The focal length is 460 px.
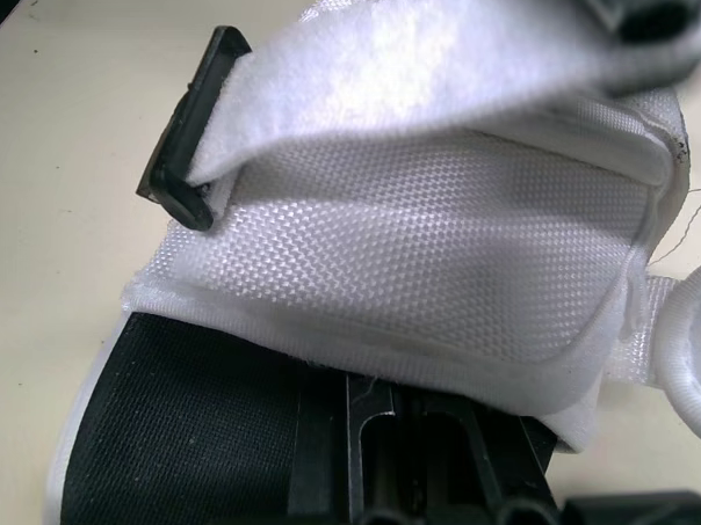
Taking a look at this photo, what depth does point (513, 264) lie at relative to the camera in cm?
6.6

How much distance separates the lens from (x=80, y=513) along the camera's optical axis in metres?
0.074

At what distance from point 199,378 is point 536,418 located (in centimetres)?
5.9

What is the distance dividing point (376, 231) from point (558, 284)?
0.098 feet

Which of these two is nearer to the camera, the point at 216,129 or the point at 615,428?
the point at 216,129

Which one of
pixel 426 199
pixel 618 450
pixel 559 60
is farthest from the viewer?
pixel 618 450

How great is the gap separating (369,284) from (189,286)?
2.7cm

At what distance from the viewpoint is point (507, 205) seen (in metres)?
0.068

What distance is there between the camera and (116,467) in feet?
0.238

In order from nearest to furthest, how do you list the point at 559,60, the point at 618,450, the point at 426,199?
1. the point at 559,60
2. the point at 426,199
3. the point at 618,450

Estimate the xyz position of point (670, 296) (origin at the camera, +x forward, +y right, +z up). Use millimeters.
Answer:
(85, 61, -6)

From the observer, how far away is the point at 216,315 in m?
0.067

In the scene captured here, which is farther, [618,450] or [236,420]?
[618,450]

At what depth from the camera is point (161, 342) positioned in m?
0.083

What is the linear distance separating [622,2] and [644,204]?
1.96 inches

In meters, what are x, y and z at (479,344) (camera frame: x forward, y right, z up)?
(0.062, 0.018, -0.011)

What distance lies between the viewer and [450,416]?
0.060 m

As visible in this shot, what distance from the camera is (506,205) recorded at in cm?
6.8

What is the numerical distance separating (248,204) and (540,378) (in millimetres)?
48

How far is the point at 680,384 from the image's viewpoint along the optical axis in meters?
0.080

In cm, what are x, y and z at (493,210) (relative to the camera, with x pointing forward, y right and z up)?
(6.7, 2.1, 0.8)

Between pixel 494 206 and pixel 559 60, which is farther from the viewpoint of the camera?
pixel 494 206
